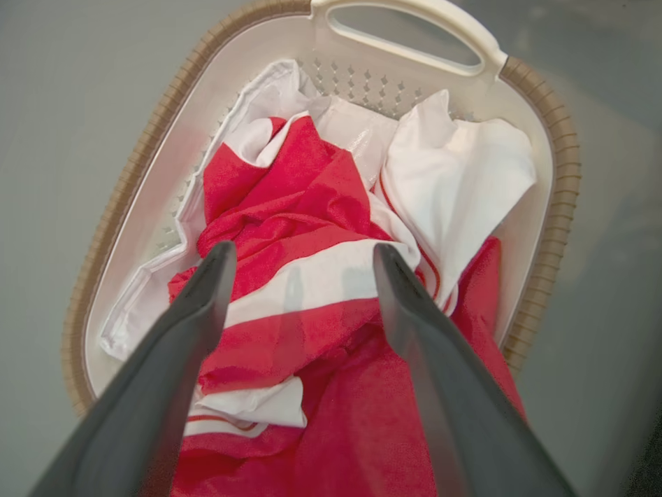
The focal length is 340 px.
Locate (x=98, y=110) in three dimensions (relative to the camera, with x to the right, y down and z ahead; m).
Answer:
(-0.273, -0.162, 0.361)

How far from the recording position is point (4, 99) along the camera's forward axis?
0.369m

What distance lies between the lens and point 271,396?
0.196m

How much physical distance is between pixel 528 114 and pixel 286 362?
0.192m

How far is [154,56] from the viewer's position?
36.3 cm

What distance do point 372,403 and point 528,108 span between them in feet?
0.607

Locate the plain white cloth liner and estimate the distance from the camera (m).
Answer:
[266,93], 0.248 m

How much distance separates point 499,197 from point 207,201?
0.622 ft

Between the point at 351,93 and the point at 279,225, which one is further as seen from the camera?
the point at 351,93

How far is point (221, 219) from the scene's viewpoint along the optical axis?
243 mm

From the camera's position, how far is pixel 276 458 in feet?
0.615

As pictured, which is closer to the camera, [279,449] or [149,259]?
[279,449]

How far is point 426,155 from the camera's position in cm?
23.1

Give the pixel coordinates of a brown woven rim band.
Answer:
[560,170]

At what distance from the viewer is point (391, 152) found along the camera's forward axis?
235 millimetres

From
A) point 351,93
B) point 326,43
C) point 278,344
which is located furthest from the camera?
point 351,93

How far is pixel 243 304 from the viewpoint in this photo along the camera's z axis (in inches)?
8.29

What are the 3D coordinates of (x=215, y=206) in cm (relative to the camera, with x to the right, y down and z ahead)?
(-8.5, -3.2, 24.4)

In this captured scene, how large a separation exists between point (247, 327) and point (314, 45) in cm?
19.1
